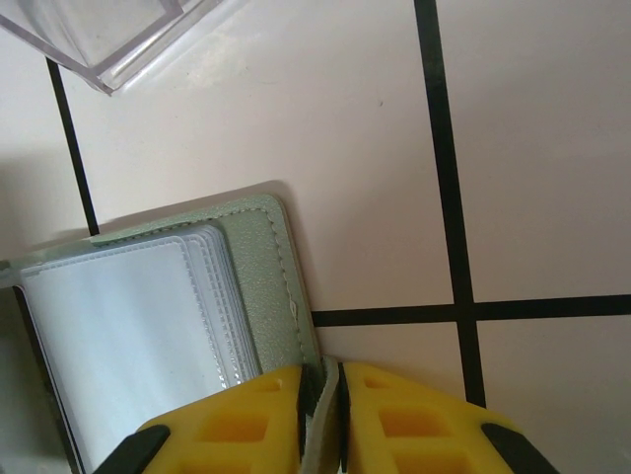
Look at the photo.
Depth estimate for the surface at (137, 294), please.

106 mm

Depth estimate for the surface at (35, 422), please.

129 mm

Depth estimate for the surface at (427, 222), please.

82 mm

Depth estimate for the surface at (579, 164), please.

71 mm

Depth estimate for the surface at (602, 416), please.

78 mm

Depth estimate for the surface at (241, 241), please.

96 mm

